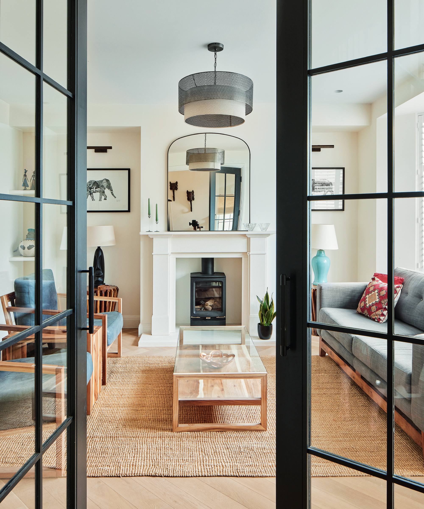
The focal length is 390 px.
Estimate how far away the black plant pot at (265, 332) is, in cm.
434.8
